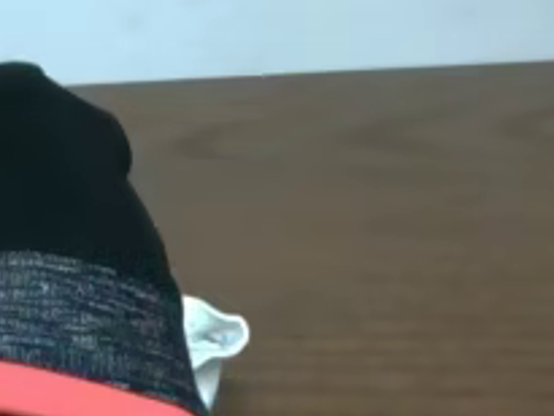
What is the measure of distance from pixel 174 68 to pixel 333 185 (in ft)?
0.594

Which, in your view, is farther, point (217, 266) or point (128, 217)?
point (217, 266)

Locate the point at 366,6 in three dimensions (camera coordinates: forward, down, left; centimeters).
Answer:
(62.5, -14.1, -6.0)

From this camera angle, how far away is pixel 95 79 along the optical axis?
2.020 ft

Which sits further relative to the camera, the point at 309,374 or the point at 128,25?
the point at 128,25

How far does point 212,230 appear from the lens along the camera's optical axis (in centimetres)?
45.5

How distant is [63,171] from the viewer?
10.32 inches

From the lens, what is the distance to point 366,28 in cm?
63.3

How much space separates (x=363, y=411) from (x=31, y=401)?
0.184 meters

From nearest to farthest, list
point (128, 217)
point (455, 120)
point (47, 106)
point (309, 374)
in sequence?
point (128, 217) < point (47, 106) < point (309, 374) < point (455, 120)

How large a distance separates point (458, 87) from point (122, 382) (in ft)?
1.530

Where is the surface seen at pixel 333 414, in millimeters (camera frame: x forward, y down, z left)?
(346, 81, -21)

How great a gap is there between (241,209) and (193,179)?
4.4cm

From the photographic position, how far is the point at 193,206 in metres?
0.476

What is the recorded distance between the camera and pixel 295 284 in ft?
1.372

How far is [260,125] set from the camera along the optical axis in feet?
1.854

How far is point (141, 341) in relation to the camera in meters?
0.218

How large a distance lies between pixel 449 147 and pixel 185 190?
0.548 feet

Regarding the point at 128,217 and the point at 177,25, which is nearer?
the point at 128,217

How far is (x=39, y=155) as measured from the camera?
269 millimetres

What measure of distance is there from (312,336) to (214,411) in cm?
6.4

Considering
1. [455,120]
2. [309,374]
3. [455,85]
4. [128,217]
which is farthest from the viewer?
[455,85]

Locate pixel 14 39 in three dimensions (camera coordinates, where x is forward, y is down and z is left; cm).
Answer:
(59.1, -11.7, 18.1)
